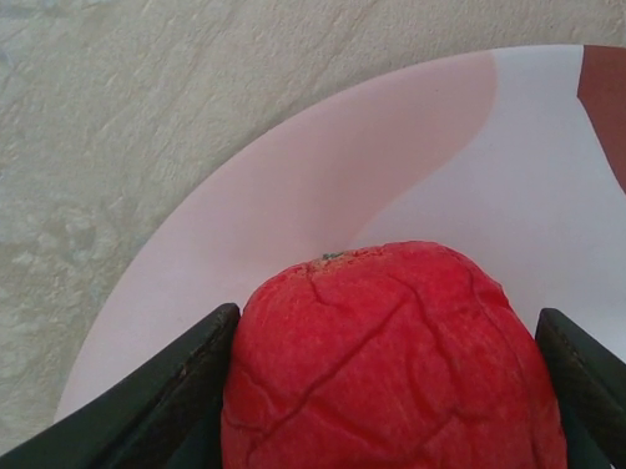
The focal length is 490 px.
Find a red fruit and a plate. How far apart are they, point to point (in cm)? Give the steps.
Red fruit: at (385, 356), depth ≈ 6.8 cm
Plate: at (610, 181), depth ≈ 11.7 cm
Difference across the image ≈ 5.8 cm
Depth difference = 11.7 − 6.8 = 4.9 cm
Straight-line distance = √(difference across the image² + depth difference²) = √(5.8² + 4.9²) = 7.6 cm
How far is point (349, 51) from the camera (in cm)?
12.5
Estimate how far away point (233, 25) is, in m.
0.13
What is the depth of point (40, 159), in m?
0.13
